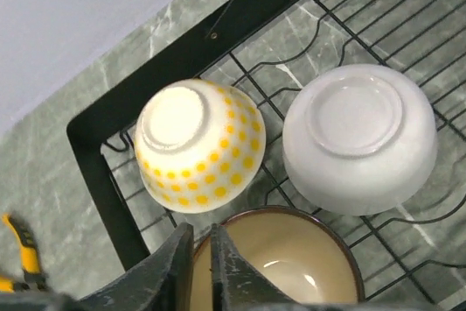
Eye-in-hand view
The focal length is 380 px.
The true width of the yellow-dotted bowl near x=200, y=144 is 11 cm.
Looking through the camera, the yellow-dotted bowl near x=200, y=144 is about 28 cm away.
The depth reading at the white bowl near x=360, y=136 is 24 cm.
